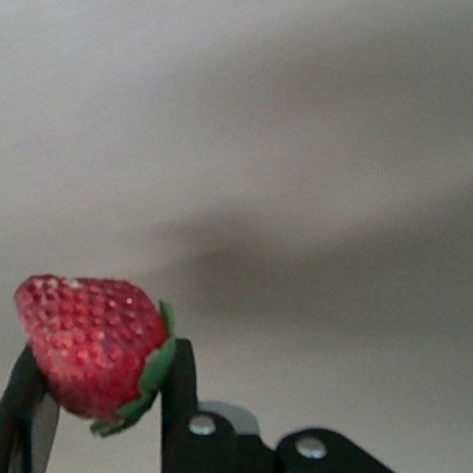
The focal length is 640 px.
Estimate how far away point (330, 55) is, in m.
0.192
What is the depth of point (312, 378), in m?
0.215
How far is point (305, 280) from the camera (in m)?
0.208
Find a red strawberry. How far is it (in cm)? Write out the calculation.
Pixel: (101, 338)
Opposite edges: (94, 279), (94, 430)
Apparent size = 430 − 279 = 151 px
Physical size ≈ 3.2 cm
Distance from the camera = focal length × physical size / apparent size = 640 × 3.2 / 151 = 13.6 cm
